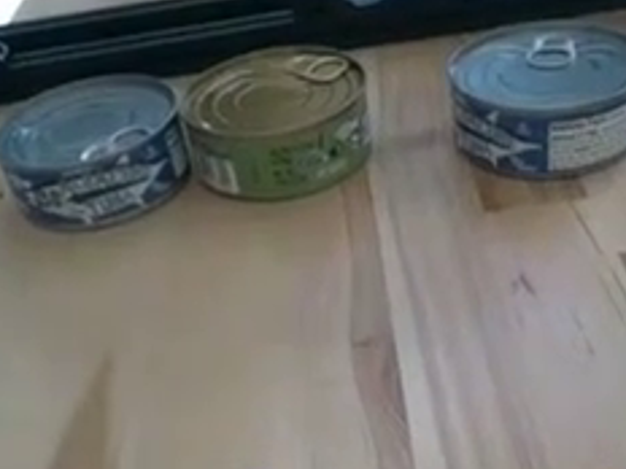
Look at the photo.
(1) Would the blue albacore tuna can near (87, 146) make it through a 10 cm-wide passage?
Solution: Yes.
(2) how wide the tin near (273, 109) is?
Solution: 7.6 cm, roughly.
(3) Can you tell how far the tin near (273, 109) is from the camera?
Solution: Its depth is about 38.5 cm.
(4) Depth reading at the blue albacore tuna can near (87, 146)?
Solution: Around 37.8 cm.
